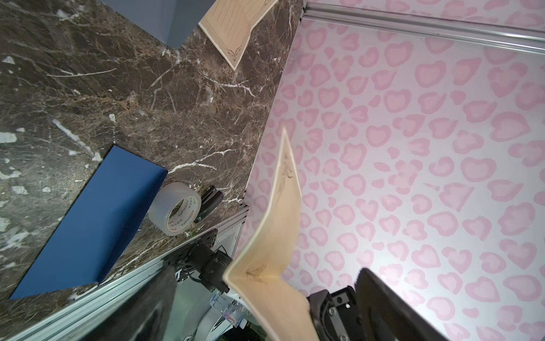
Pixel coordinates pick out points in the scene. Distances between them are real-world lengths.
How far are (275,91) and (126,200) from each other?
50.9cm

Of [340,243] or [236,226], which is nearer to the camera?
[340,243]

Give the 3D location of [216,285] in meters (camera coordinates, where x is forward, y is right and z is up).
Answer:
(0.494, -0.128, -0.281)

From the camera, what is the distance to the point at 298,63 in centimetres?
70.0

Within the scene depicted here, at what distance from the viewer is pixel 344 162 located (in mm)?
670

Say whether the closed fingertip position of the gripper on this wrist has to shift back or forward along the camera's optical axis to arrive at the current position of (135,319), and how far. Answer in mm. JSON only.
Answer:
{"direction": "back", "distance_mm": 32}

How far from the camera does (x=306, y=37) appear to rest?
0.676 metres

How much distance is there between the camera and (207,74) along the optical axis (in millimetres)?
372

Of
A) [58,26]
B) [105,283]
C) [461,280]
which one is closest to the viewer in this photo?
[58,26]

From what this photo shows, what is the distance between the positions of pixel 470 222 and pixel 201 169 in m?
0.758

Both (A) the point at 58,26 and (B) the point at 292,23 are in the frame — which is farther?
(B) the point at 292,23

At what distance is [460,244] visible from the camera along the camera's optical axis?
555 mm

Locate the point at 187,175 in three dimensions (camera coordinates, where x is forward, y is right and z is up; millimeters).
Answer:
(431, -178, -11)

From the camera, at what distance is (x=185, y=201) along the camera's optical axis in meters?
0.452

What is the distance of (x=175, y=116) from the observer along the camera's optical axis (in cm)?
34.8

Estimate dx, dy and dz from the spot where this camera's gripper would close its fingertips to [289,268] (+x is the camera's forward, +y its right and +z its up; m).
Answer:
(0.711, 0.101, -0.339)

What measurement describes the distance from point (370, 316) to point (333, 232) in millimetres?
679

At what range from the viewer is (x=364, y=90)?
618 mm

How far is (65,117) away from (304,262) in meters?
0.791

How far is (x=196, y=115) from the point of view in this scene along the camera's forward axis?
1.277 feet

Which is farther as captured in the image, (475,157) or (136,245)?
(475,157)

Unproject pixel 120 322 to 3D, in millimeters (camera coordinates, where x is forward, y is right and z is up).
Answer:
(61, -47, -46)

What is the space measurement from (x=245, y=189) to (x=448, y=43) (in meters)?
0.730

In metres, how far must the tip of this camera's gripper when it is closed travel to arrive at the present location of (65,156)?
0.293

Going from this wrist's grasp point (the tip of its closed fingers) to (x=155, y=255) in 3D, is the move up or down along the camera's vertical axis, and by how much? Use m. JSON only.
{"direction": "down", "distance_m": 0.136}

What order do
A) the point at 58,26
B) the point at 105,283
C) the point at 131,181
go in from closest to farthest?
1. the point at 58,26
2. the point at 131,181
3. the point at 105,283

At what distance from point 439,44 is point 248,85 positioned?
21.29 inches
